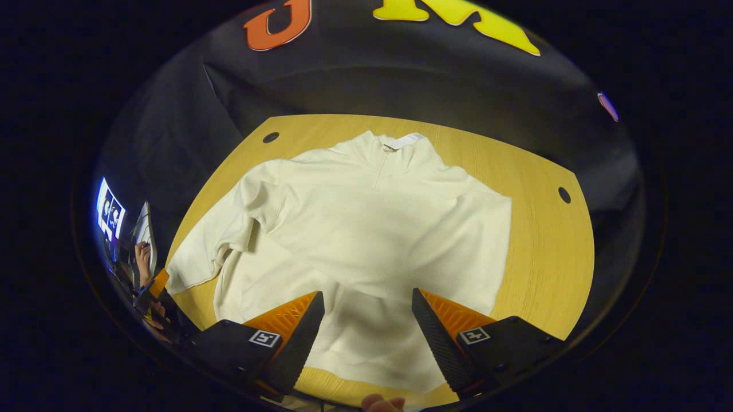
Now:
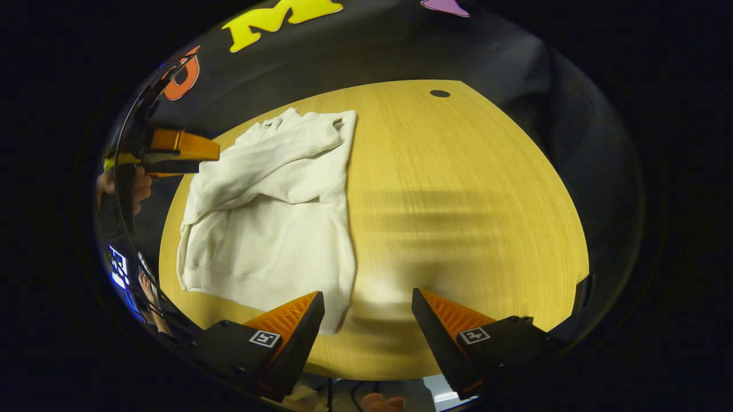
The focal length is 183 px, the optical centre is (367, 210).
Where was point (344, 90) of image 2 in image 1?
[482, 139]
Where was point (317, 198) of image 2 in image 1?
hidden
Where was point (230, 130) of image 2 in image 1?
[318, 116]
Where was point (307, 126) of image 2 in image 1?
[468, 200]
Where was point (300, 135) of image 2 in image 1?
[460, 211]
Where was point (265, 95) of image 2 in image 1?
[389, 97]
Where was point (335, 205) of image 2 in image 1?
hidden
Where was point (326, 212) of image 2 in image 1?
hidden
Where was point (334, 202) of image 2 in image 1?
hidden
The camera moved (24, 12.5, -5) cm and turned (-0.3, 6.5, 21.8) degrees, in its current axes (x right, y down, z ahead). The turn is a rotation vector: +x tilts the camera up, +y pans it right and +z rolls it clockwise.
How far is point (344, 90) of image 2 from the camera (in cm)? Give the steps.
In image 1: (482, 139)
Lens distortion: too large to triangulate
Depth by eye: about 47.1 cm
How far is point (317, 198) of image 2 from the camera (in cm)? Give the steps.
In image 1: hidden, so can't triangulate
Depth by eye: about 24.7 cm
